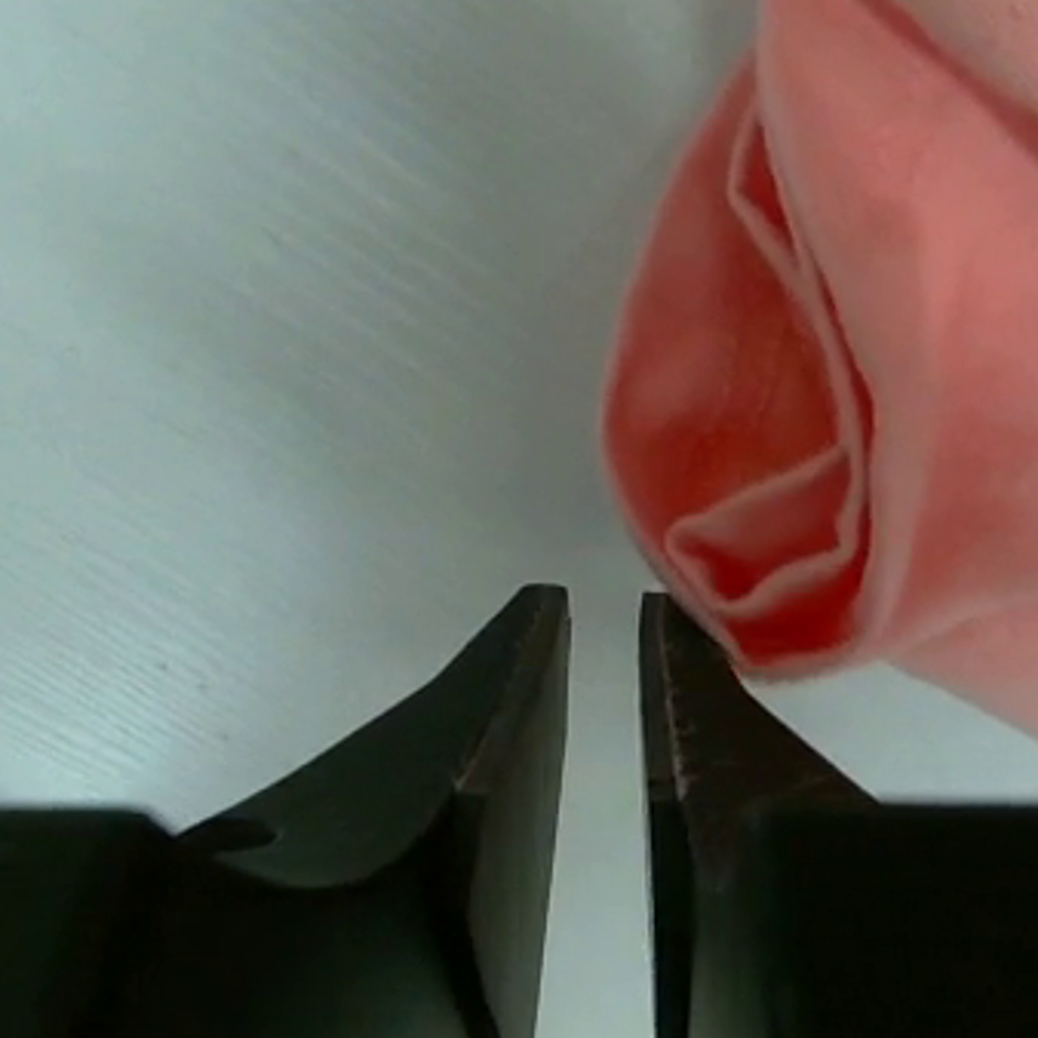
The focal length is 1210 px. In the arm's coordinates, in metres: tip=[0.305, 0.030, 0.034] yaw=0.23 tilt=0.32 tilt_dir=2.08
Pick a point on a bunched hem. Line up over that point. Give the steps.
Bunched hem: pixel (760, 505)
Where the gripper would land: (623, 499)
Offset right in the image ≈ 0.019 m
Offset up in the image ≈ 0.015 m
Image right, in the arm's axes = (cos(yaw), sin(yaw)) = (cos(0.23), sin(0.23)) = (0.974, 0.228)
Image up, in the arm's axes = (-sin(yaw), cos(yaw)) = (-0.228, 0.974)
Move = offset right × image right + offset up × image up = 0.019 × (0.974, 0.228) + 0.015 × (-0.228, 0.974) = (0.015, 0.019) m
Target = tip + move = (0.305, 0.030) + (0.015, 0.019) = (0.320, 0.049) m
Length of the move = √(0.015² + 0.019²) = 0.024 m
Lined up before the move (within 0.02 m)? 0.024 ≥ 0.02, so no
